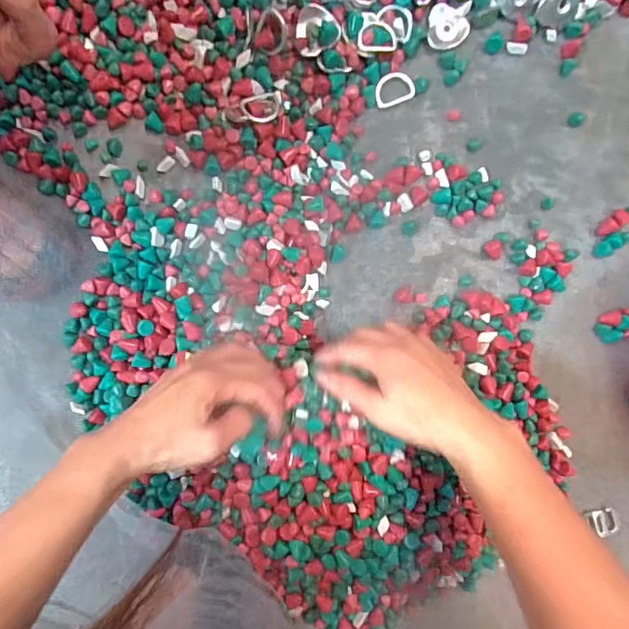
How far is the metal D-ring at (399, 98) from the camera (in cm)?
40.9
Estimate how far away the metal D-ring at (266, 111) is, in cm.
39.9
